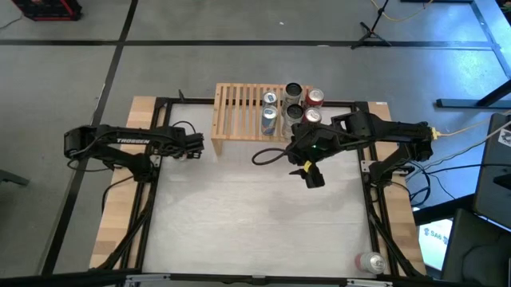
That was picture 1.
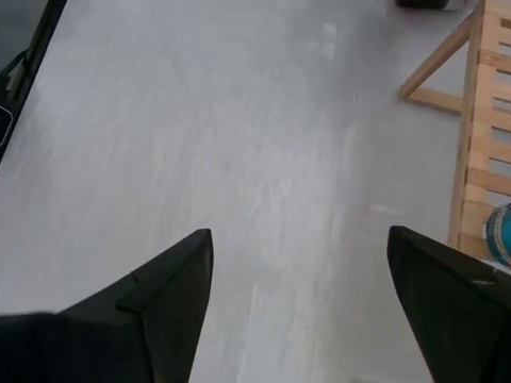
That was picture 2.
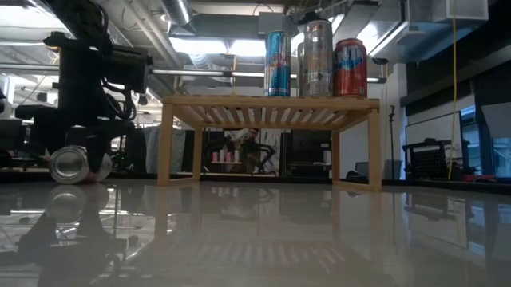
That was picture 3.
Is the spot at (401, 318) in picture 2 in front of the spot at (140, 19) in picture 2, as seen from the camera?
Yes.
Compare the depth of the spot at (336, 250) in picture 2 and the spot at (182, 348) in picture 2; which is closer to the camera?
The spot at (182, 348) in picture 2.
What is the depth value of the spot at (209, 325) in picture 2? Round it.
Approx. 40 centimeters.
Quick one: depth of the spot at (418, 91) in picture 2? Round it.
Approx. 46 centimeters.
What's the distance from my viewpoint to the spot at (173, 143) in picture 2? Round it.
Approx. 44 centimeters.
